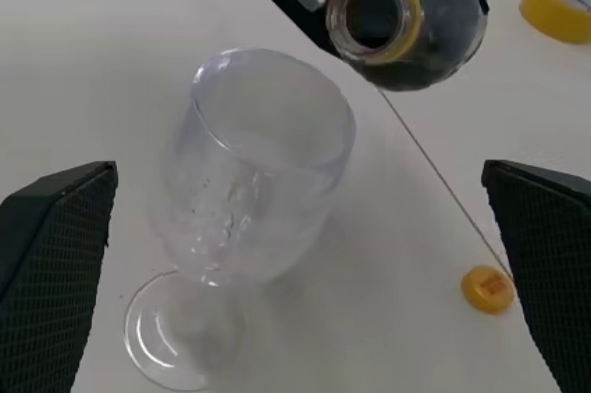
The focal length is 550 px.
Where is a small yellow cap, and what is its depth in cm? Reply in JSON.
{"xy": [486, 289], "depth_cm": 34.1}
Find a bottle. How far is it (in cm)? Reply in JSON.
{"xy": [406, 24], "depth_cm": 16.8}
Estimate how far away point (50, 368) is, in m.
0.070
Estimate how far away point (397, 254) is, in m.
0.355
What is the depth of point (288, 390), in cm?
28.9
